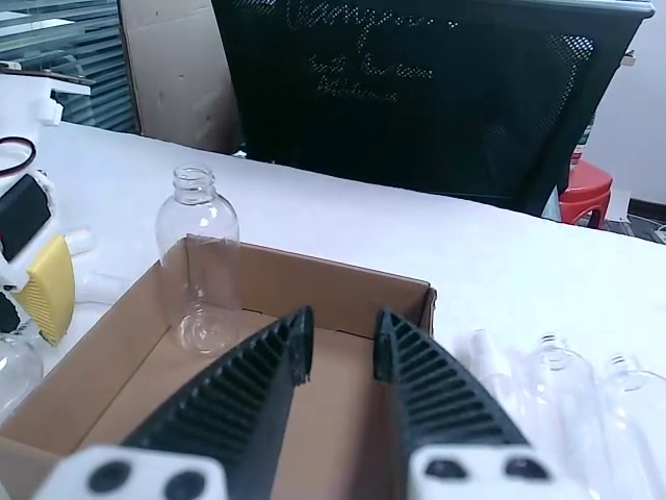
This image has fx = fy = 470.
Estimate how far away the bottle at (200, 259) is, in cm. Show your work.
Physical size ≈ 4.4 cm
Edges: (160, 259), (237, 259)
Size in the image = 237 − 160 = 77 px
Distance = focal length × physical size ÷ size in the image = 470 × 4.4 ÷ 77 = 26.9 cm
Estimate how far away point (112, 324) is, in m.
0.26
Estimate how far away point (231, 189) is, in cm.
50.7
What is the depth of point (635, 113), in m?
2.03
